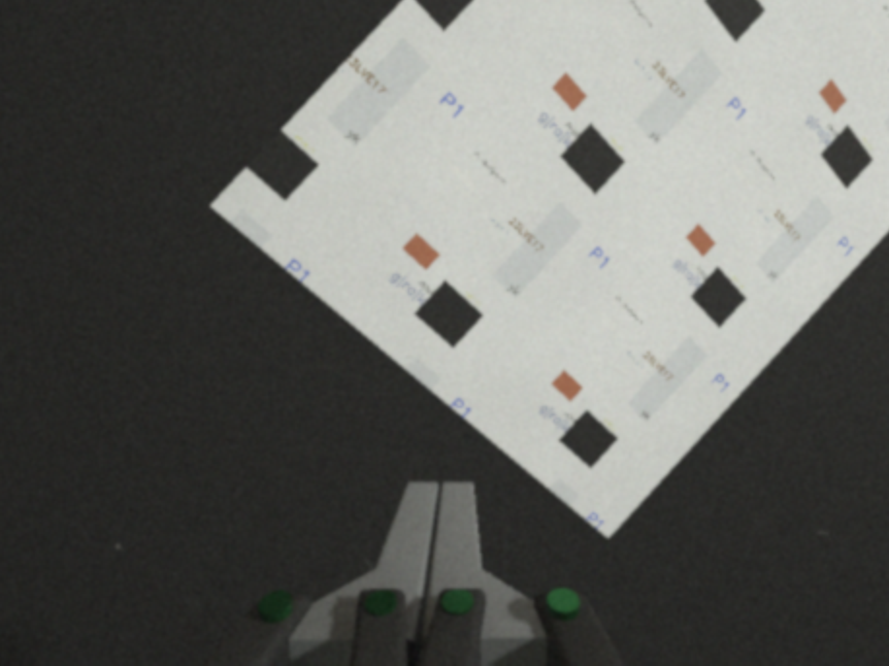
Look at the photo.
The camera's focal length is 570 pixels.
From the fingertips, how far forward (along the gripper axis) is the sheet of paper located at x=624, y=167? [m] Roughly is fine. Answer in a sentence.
Depth-wise, along the approach, the sheet of paper located at x=624, y=167 lies in front of the fingers by 0.13 metres.
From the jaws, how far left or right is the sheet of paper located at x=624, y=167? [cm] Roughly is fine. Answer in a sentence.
In the left-right direction, the sheet of paper located at x=624, y=167 is displaced from the claw by 6 centimetres right.
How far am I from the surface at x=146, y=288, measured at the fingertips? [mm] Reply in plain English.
Straight-line range from the fingertips to the surface at x=146, y=288: 140 millimetres.
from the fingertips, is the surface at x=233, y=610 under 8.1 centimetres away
no
